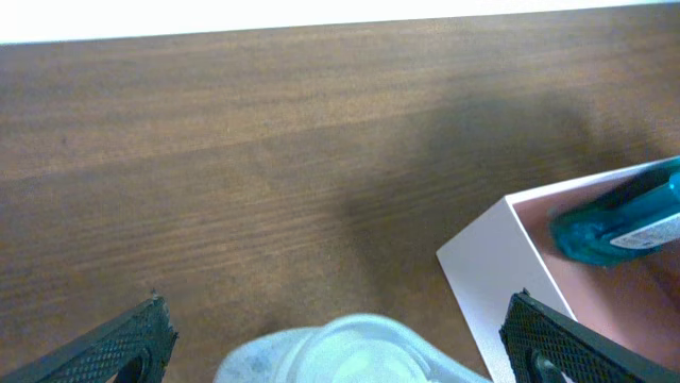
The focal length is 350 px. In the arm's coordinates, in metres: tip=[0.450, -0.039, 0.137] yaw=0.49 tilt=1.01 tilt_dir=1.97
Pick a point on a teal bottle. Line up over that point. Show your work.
Teal bottle: pixel (617, 229)
Where the gripper would land: (303, 363)
Offset right in the image: about 0.223 m
Offset up in the image: about 0.089 m
Image right, in the arm's axes = (cos(yaw), sin(yaw)) = (cos(0.49), sin(0.49)) = (0.882, 0.471)
Image up, in the arm's axes = (-sin(yaw), cos(yaw)) = (-0.471, 0.882)
Move = offset right * image right + offset up * image up = 0.223 * (0.882, 0.471) + 0.089 * (-0.471, 0.882) = (0.155, 0.184) m
Goal = tip + move = (0.450, -0.039) + (0.155, 0.184) = (0.605, 0.145) m
Length of the move = sqrt(0.155^2 + 0.184^2) = 0.241 m
Lined up to begin with (within 0.02 m)? 0.241 >= 0.02, so no
